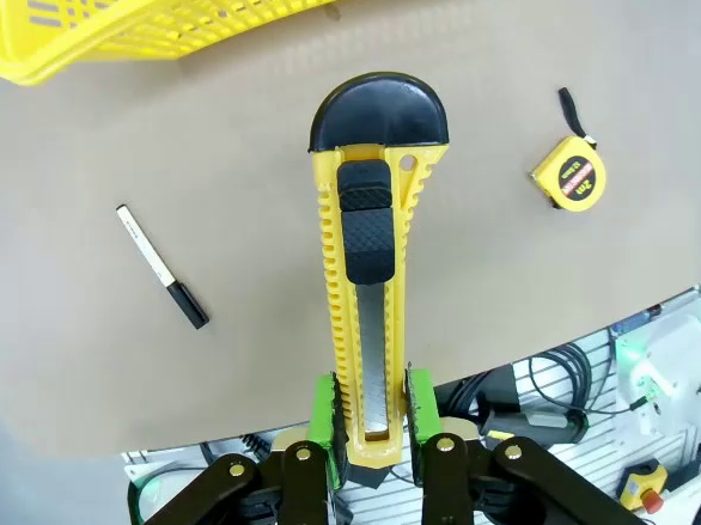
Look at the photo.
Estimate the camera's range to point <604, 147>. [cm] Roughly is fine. 35 centimetres
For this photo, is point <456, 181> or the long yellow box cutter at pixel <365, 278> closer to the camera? the long yellow box cutter at pixel <365, 278>
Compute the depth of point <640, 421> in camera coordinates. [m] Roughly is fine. 0.57 metres
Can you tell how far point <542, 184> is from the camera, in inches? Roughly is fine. 13 inches
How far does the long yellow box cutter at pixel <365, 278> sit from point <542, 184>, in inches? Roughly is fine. 11 inches
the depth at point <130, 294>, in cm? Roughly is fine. 39 centimetres
